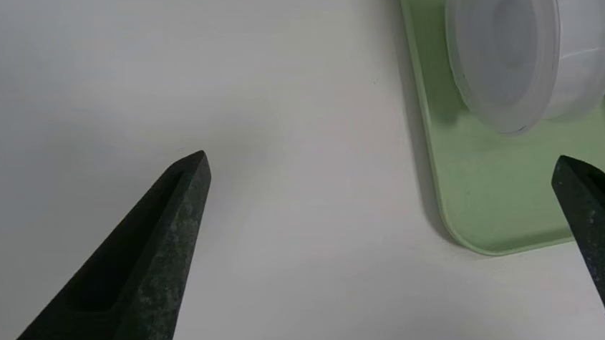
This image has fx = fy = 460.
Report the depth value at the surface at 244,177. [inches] 10.9 in
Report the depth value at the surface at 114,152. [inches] 10.9 in
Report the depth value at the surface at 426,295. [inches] 10.8 in
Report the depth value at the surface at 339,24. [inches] 11.3 in
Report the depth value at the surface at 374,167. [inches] 11.0 in
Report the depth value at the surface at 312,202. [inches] 10.9 in
